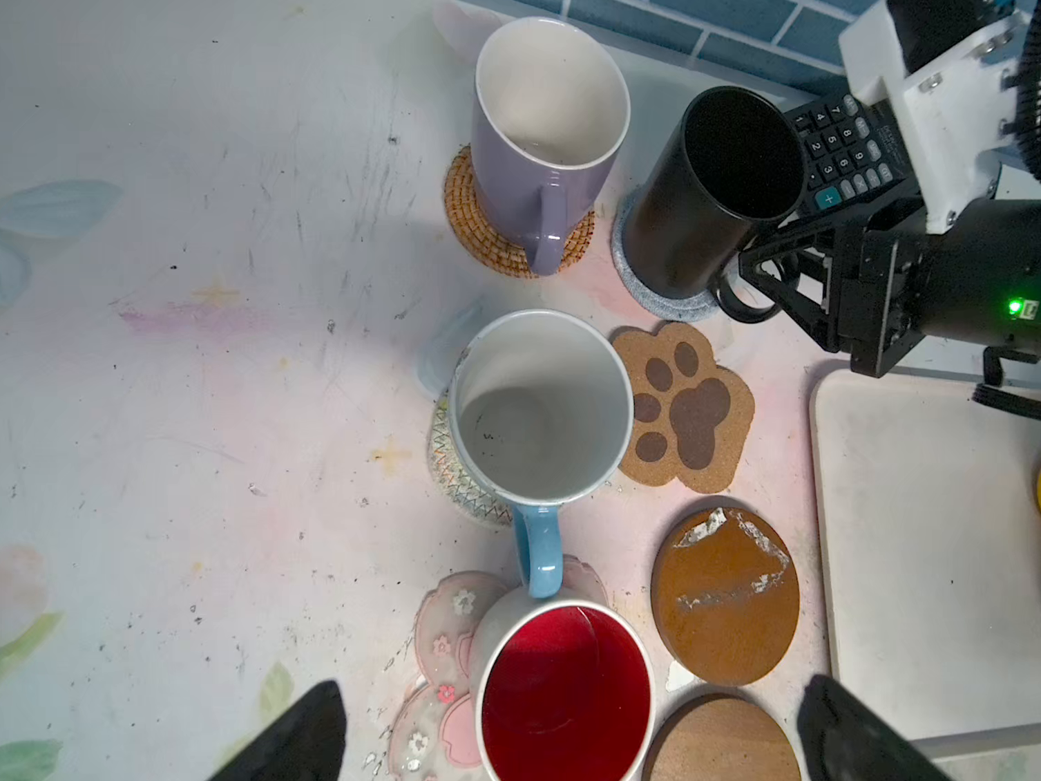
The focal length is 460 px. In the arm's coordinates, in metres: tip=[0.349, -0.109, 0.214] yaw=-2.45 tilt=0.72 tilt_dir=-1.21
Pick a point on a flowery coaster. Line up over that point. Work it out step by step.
Flowery coaster: pixel (442, 644)
Where the gripper would land: (475, 586)
Offset right in the image ≈ -0.018 m
Offset up in the image ≈ -0.029 m
Image right, in the arm's axes = (cos(yaw), sin(yaw)) = (cos(-2.45), sin(-2.45)) = (-0.770, -0.638)
Image up, in the arm's axes = (-sin(yaw), cos(yaw)) = (0.638, -0.770)
Move = offset right × image right + offset up × image up = -0.018 × (-0.770, -0.638) + (-0.029) × (0.638, -0.770) = (-0.005, 0.034) m
Target = tip + move = (0.349, -0.109) + (-0.005, 0.034) = (0.344, -0.075) m
Distance to move = √((-0.005)² + 0.034²) = 0.034 m
Lined up before moving (within 0.02 m)? 0.034 ≥ 0.02, so no
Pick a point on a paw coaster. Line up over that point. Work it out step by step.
Paw coaster: pixel (689, 407)
Where the gripper would land: (475, 586)
Offset right in the image ≈ 0.150 m
Offset up in the image ≈ 0.112 m
Image right, in the arm's axes = (cos(yaw), sin(yaw)) = (cos(-2.45), sin(-2.45)) = (-0.770, -0.638)
Image up, in the arm's axes = (-sin(yaw), cos(yaw)) = (0.638, -0.770)
Move = offset right × image right + offset up × image up = 0.150 × (-0.770, -0.638) + 0.112 × (0.638, -0.770) = (-0.044, -0.182) m
Target = tip + move = (0.349, -0.109) + (-0.044, -0.182) = (0.305, -0.291) m
Distance to move = √((-0.044)² + (-0.182)²) = 0.187 m
Lined up before moving (within 0.02 m)? 0.187 ≥ 0.02, so no
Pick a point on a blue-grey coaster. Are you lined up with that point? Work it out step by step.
Blue-grey coaster: pixel (664, 305)
Where the gripper would land: (475, 586)
Offset right in the image ≈ 0.132 m
Offset up in the image ≈ 0.185 m
Image right, in the arm's axes = (cos(yaw), sin(yaw)) = (cos(-2.45), sin(-2.45)) = (-0.770, -0.638)
Image up, in the arm's axes = (-sin(yaw), cos(yaw)) = (0.638, -0.770)
Move = offset right × image right + offset up × image up = 0.132 × (-0.770, -0.638) + 0.185 × (0.638, -0.770) = (0.016, -0.227) m
Target = tip + move = (0.349, -0.109) + (0.016, -0.227) = (0.365, -0.336) m
Distance to move = √(0.016² + (-0.227)²) = 0.228 m
Lined up (within 0.02 m)? 0.228 ≥ 0.02, so no
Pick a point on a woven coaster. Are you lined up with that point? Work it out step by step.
Woven coaster: pixel (471, 214)
Where the gripper would land: (475, 586)
Offset right in the image ≈ -0.013 m
Offset up in the image ≈ 0.231 m
Image right, in the arm's axes = (cos(yaw), sin(yaw)) = (cos(-2.45), sin(-2.45)) = (-0.770, -0.638)
Image up, in the arm's axes = (-sin(yaw), cos(yaw)) = (0.638, -0.770)
Move = offset right × image right + offset up × image up = -0.013 × (-0.770, -0.638) + 0.231 × (0.638, -0.770) = (0.157, -0.170) m
Target = tip + move = (0.349, -0.109) + (0.157, -0.170) = (0.506, -0.279) m
Distance to move = √(0.157² + (-0.170)²) = 0.231 m
Lined up (within 0.02 m)? 0.231 ≥ 0.02, so no
